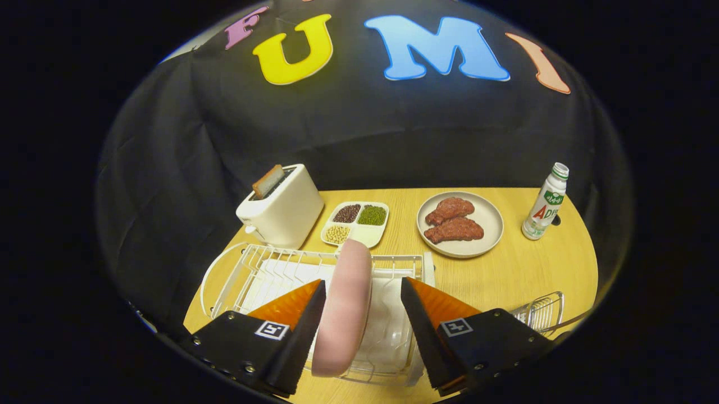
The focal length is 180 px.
The camera depth at the spot at (268, 168) is 66.8 cm.
Judging by eye, the white toaster at pixel (281, 210) is 37.8 cm from the camera.
The spot at (297, 255) appears at a camera distance of 40.0 cm.
Of the spot at (232, 276) and the spot at (458, 129), the one nearer the lens is the spot at (232, 276).
